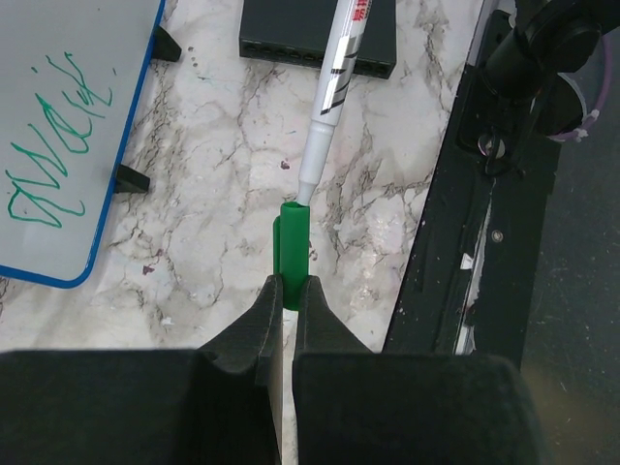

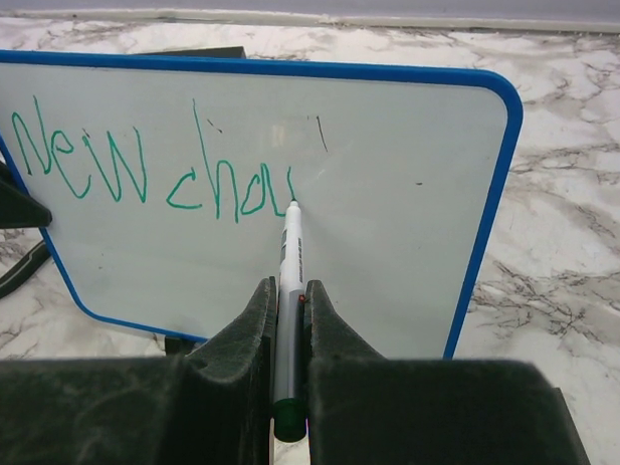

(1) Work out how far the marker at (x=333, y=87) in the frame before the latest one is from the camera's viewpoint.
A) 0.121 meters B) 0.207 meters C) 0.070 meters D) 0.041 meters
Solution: A
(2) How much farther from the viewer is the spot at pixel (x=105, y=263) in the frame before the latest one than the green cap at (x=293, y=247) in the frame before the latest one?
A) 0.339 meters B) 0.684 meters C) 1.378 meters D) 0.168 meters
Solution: D
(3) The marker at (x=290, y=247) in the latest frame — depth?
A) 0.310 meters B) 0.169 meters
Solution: B
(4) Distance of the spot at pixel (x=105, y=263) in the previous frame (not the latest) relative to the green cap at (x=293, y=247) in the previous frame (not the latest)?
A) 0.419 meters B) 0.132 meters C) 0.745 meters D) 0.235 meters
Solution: D
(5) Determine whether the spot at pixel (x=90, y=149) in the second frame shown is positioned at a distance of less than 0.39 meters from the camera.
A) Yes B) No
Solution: A
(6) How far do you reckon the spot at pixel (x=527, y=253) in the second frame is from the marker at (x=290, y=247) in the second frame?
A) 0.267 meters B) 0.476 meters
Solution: A
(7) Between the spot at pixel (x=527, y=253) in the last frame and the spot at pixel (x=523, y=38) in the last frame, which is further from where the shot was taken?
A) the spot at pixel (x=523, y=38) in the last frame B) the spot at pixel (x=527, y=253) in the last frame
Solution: A
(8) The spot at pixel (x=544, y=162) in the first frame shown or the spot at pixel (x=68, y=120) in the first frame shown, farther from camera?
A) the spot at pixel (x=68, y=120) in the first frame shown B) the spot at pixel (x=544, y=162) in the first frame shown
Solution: B
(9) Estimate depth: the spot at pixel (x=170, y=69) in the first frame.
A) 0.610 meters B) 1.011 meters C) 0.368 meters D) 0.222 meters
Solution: C
